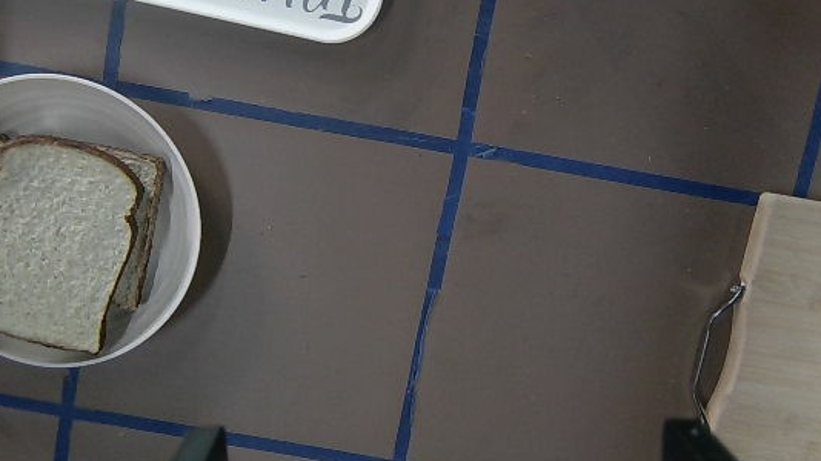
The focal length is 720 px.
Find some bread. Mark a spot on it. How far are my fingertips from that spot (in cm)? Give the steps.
Where the fingertips would meet: at (440, 438), depth ~ 16.0 cm
Bread: at (43, 238), depth ~ 46.3 cm
Ahead = object depth - fingertip depth = 46.3 - 16.0 = 30.3 cm
Right of the fingertips ~ -23.4 cm
Down from the fingertips ~ -2.0 cm
Straight-line distance = sqrt(ahead**2 + right**2 + down**2) = sqrt(30.3**2 + (-23.4)**2 + (-2.0)**2) = 38.3 cm
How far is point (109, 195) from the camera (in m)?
0.465
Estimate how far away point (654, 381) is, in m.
0.512
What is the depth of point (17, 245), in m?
0.460
